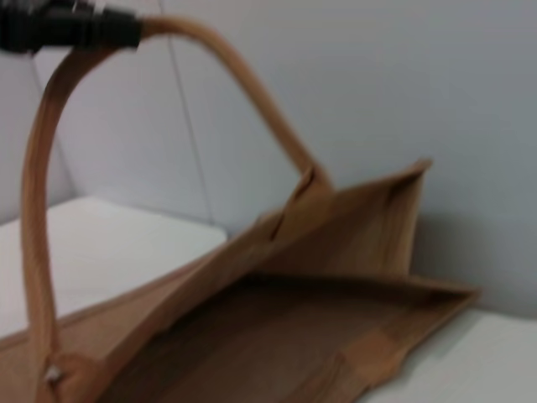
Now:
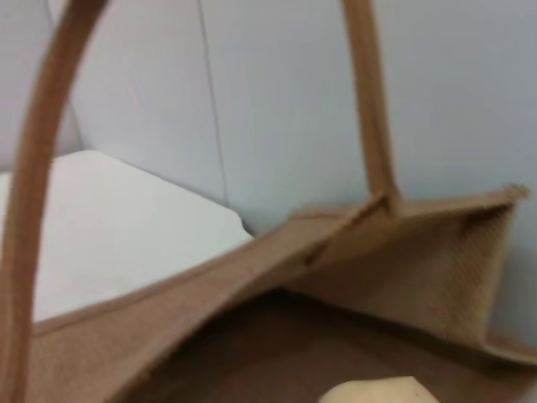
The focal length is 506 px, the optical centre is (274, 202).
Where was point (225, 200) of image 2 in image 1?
[210, 220]
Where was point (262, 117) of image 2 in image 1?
[235, 137]
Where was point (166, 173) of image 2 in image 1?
[155, 206]
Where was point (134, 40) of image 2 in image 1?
[117, 88]
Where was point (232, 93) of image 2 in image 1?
[208, 121]
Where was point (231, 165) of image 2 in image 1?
[213, 187]
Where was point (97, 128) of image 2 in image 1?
[88, 175]
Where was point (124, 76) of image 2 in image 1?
[110, 123]
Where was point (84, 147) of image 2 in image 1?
[76, 194]
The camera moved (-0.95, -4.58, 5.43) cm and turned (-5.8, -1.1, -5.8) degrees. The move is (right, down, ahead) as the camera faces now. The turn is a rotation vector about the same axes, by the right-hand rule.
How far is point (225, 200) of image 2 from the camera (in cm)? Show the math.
Match in image 1: (210, 220)
Lens distortion: small
Without the rotation = (210, 220) rotated by (5.8, 1.1, 5.8) degrees = (221, 163)
Parallax in y = 163 - 200 = -37 px
Pixels from centre = 163 - 202 = -39 px
Depth = (focal length * move down - pixels from centre * move ahead) / parallax = (506 * (-4.58) - (-39) * 5.43) / (-37) = (-2317.48 - (-211.77)) / (-37) = -2105.71 / (-37) = 56.9 cm
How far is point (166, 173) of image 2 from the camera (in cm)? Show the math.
Match in image 1: (155, 206)
Lens distortion: small
Without the rotation = (155, 206) rotated by (5.8, 1.1, 5.8) degrees = (167, 143)
Parallax in y = 143 - 173 = -30 px
Pixels from centre = 143 - 202 = -59 px
Depth = (focal length * move down - pixels from centre * move ahead) / parallax = (506 * (-4.58) - (-59) * 5.43) / (-30) = (-2317.48 - (-320.37)) / (-30) = -1997.11 / (-30) = 66.6 cm
